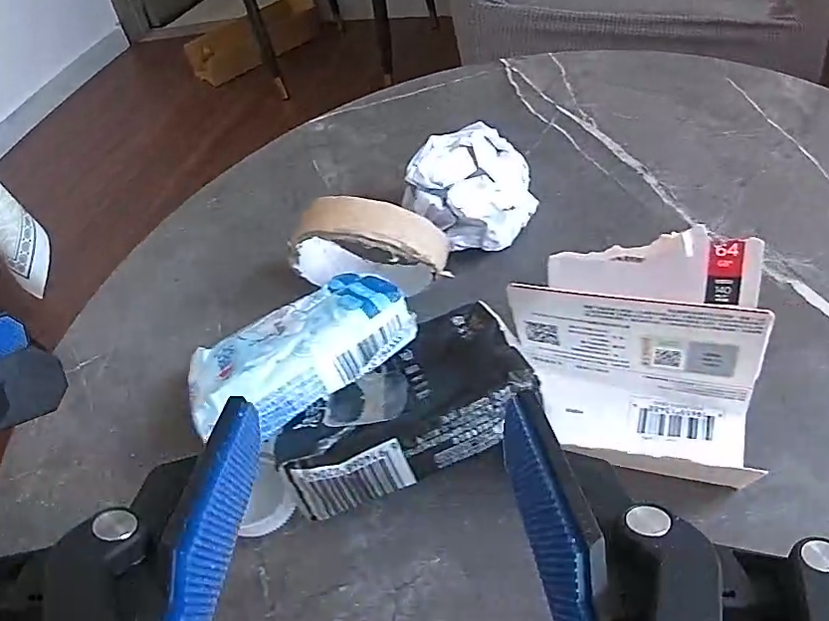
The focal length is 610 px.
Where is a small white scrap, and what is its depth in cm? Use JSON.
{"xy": [467, 179], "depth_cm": 22.0}
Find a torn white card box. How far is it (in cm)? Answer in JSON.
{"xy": [643, 385], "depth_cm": 17.0}
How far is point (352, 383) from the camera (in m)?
0.174
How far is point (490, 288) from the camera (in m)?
0.224
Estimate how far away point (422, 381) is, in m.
0.166
